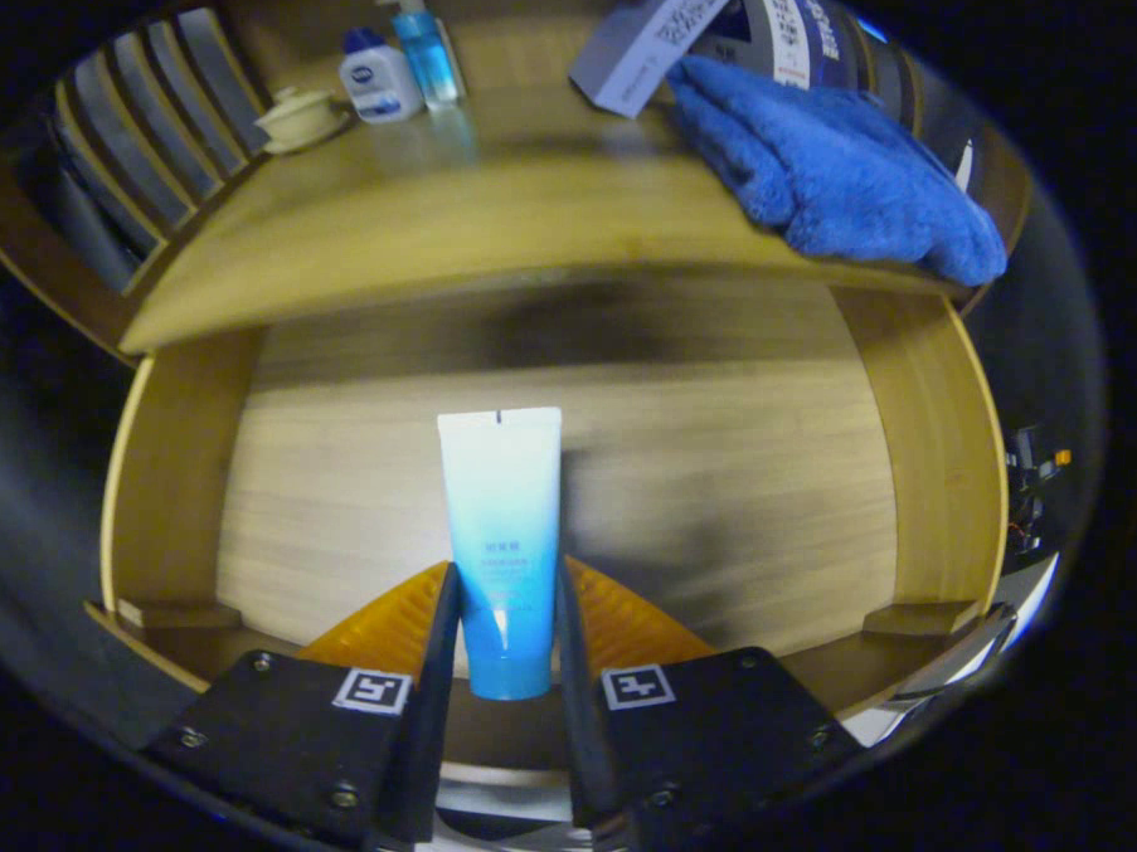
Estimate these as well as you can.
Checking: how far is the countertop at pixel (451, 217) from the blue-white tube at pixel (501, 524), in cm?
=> 16 cm
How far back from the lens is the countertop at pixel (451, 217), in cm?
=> 18 cm
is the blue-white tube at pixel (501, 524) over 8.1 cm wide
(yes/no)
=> no
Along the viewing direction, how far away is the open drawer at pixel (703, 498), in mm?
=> 230 mm
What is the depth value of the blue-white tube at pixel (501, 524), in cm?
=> 13 cm
